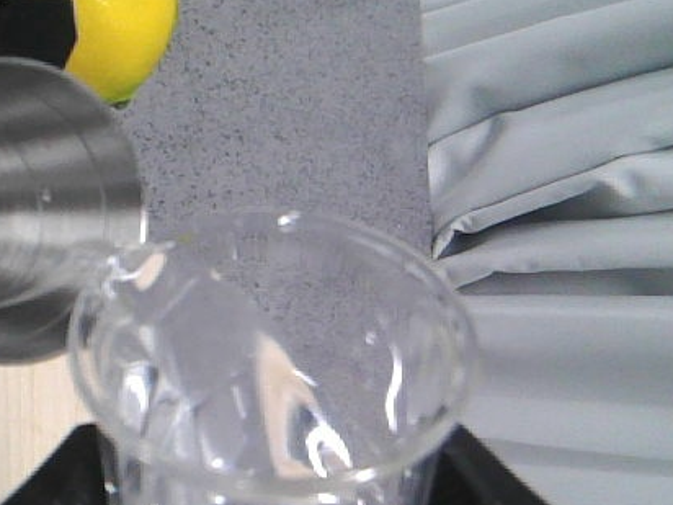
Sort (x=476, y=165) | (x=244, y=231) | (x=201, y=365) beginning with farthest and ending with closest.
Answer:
1. (x=476, y=165)
2. (x=244, y=231)
3. (x=201, y=365)

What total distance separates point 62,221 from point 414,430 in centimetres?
7.0

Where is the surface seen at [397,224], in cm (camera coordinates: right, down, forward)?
(4.2, -1.9, 55.7)

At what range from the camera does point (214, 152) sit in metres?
0.399

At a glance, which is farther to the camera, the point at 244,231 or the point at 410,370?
the point at 244,231

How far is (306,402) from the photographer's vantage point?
13.7cm

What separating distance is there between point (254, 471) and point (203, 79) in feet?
0.983

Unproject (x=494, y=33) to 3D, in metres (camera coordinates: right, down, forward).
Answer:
(0.108, -0.151, 0.567)

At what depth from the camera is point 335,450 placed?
132 mm

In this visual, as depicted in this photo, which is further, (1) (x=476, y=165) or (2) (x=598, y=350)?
(1) (x=476, y=165)

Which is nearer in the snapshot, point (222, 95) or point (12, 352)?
point (12, 352)

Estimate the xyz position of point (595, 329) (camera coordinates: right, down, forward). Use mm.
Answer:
(165, 49, 529)

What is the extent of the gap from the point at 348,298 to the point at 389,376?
1.8 centimetres

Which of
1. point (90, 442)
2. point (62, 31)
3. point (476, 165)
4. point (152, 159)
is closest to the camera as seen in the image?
point (90, 442)

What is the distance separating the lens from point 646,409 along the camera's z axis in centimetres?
55.2

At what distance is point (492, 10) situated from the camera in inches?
22.34

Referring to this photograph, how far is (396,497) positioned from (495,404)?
50.4cm

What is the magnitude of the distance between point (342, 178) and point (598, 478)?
28.2 cm

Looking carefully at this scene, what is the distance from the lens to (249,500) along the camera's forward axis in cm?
9.3

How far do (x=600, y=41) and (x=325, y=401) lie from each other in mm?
449

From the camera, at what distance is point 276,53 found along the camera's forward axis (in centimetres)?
44.6

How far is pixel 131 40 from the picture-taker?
251 mm

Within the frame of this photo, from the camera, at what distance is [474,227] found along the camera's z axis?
573mm
